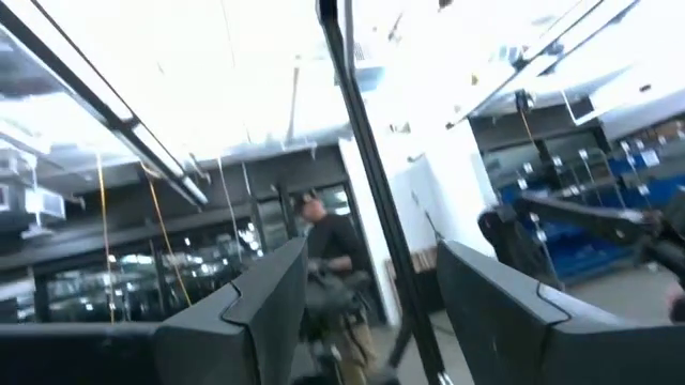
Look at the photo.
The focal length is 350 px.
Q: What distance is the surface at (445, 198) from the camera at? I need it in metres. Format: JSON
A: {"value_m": 4.85}
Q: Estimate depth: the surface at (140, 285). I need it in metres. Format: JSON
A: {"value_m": 4.52}
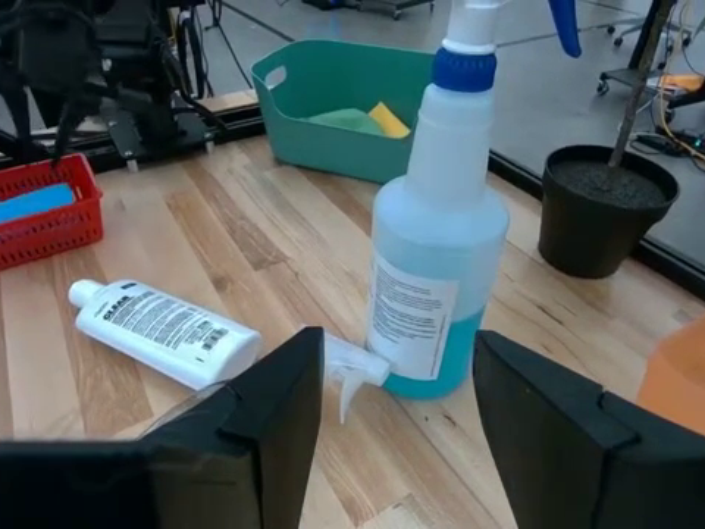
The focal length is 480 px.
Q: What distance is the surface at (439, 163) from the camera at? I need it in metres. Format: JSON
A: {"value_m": 0.27}
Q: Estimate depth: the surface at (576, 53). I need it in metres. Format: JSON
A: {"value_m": 0.28}
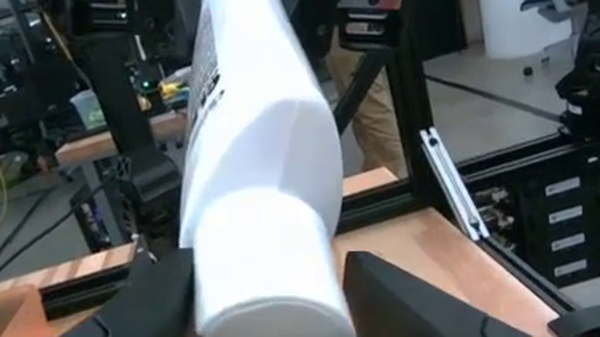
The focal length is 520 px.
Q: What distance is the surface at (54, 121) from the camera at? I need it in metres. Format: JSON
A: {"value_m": 4.34}
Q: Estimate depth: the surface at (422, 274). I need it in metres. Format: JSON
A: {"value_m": 0.58}
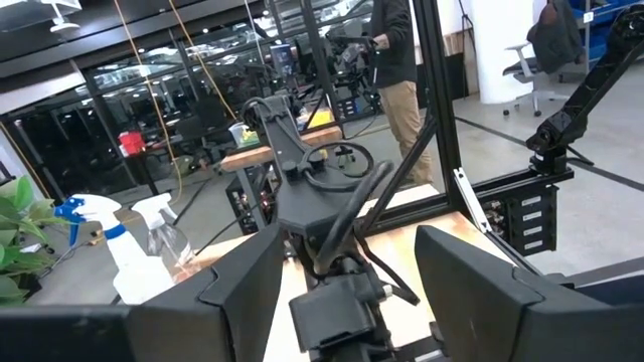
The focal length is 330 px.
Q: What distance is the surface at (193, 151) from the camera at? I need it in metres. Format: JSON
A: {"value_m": 4.67}
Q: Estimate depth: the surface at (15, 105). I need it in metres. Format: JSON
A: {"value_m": 4.49}
